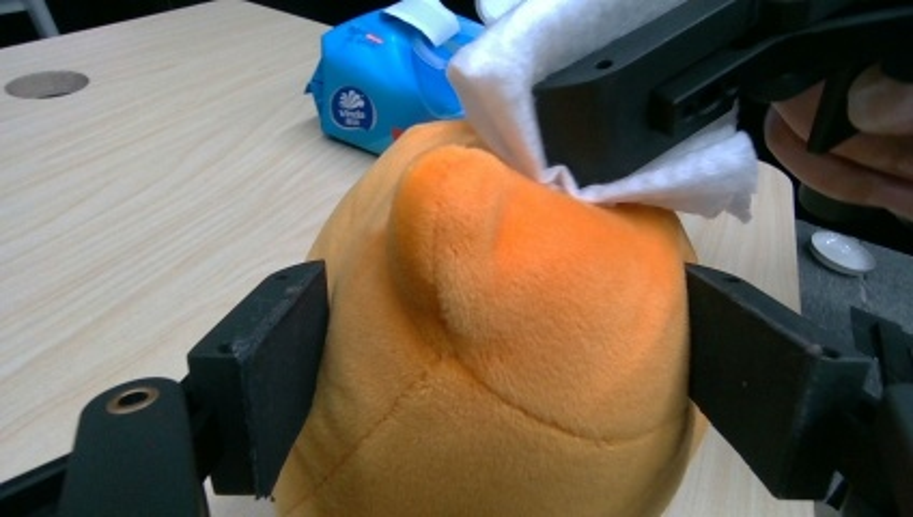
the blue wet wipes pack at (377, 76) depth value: 27.7 cm
